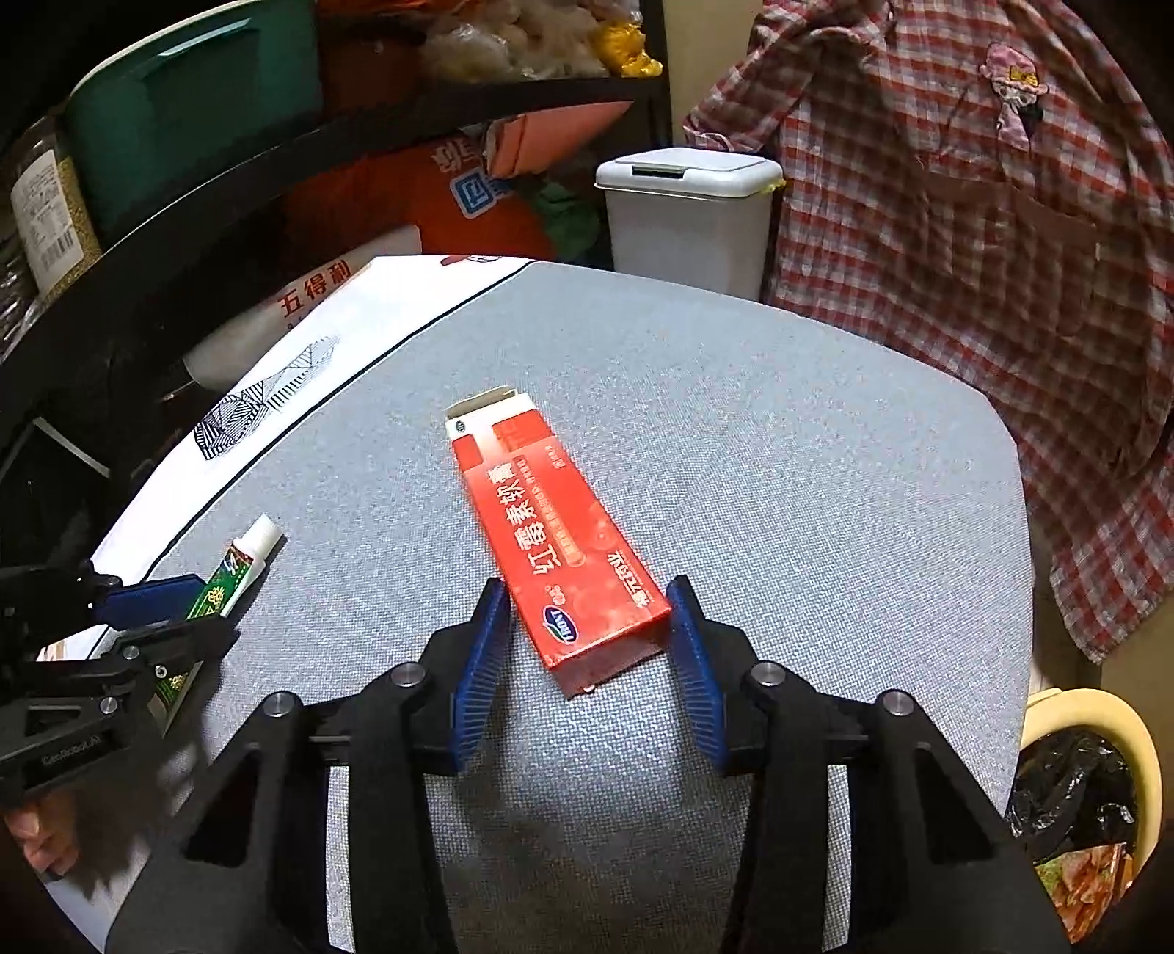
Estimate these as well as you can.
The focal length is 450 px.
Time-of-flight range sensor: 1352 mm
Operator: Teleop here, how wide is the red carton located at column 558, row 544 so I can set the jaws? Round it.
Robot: about 3 centimeters
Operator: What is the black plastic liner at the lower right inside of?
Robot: The black plastic liner is inside a yellow bin.
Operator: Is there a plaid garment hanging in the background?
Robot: Yes, there is.
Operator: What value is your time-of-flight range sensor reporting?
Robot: My time-of-flight range sensor is reporting 1352 mm.
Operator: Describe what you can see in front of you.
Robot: A red box with Chinese writing lies on a grey, fabric-like tabletop between two black gripper fingers with blue pads. To the left, another black gripper is by a green and white tube. Behind the table are dark shelves with bags and containers, a lidded bin and a red checked garment.
